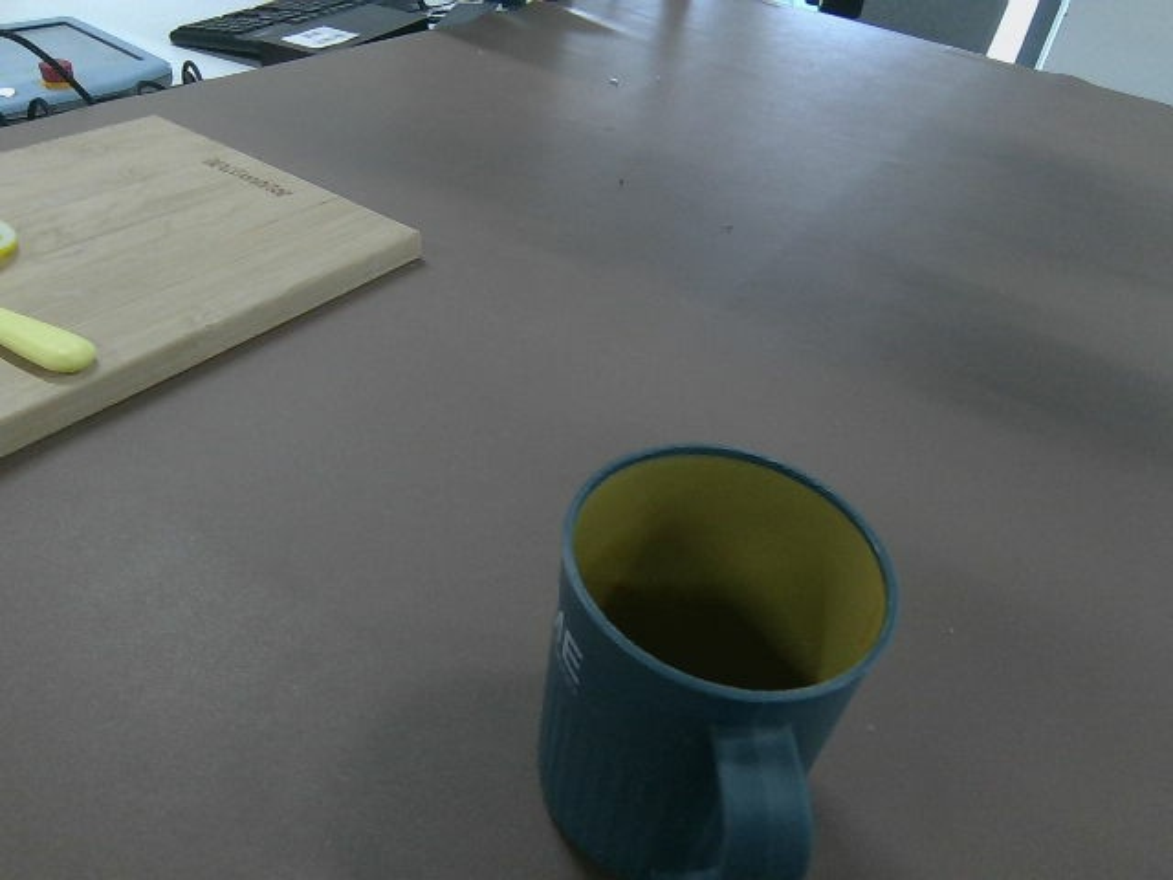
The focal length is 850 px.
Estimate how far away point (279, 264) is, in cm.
44.3
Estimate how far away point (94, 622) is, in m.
0.281
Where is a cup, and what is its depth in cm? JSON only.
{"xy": [726, 591], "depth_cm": 25.9}
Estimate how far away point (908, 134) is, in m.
0.816
